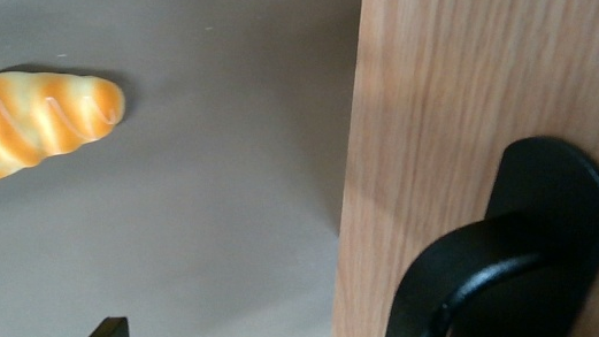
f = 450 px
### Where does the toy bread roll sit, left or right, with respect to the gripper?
left

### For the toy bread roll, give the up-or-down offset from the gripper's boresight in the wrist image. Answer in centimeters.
up: 5.6

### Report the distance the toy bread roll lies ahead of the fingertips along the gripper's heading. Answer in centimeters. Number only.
11.2

